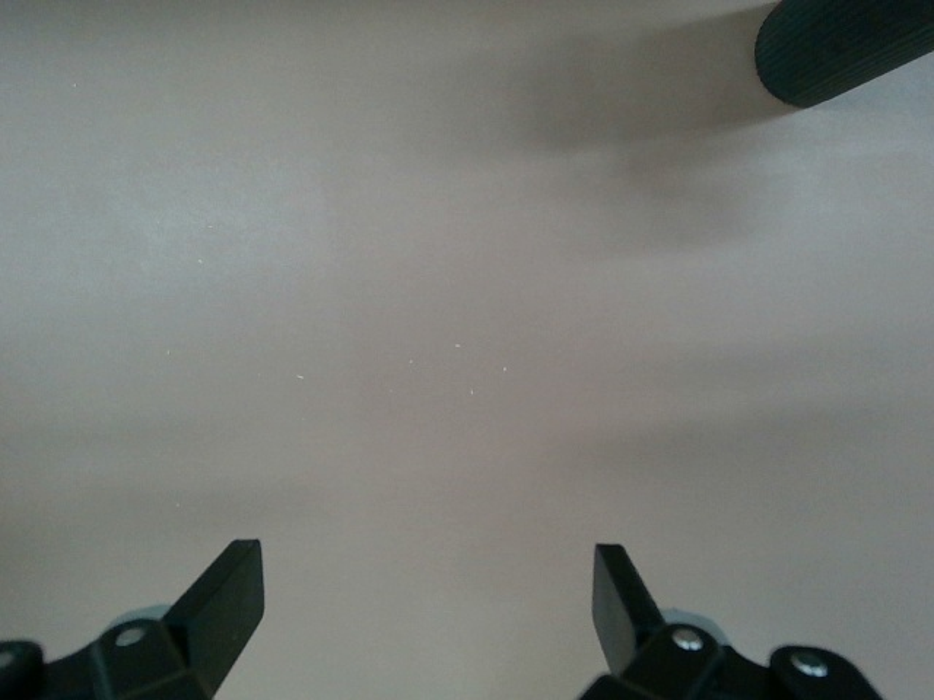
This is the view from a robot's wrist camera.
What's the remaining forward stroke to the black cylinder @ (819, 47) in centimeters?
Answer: 25.7 cm
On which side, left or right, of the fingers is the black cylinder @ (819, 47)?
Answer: right
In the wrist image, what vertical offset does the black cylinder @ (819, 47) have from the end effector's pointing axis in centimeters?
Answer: 24.6 cm up
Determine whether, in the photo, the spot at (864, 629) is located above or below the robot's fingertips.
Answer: below
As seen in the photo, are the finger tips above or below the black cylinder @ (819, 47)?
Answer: below
